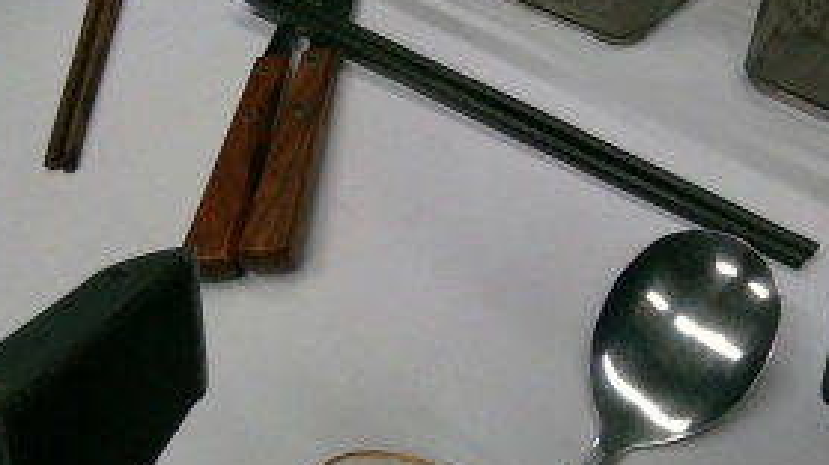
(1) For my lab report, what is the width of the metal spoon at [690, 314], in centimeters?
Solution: 3.4
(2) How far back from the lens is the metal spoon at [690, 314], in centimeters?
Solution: 14.1
